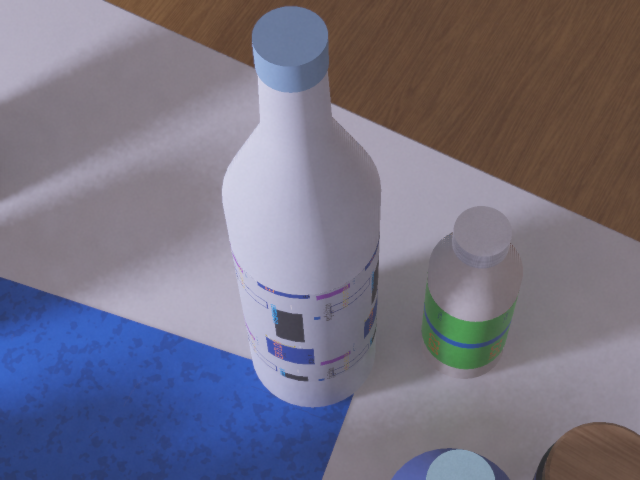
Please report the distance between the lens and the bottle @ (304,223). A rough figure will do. About 21 in.
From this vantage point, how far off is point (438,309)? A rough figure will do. About 26 in.
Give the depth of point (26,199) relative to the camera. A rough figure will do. About 31 in.
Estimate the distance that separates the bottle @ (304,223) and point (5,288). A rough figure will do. About 12 in.
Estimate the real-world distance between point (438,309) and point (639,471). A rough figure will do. About 5 in.
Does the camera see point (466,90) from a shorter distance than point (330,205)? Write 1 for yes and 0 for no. 0
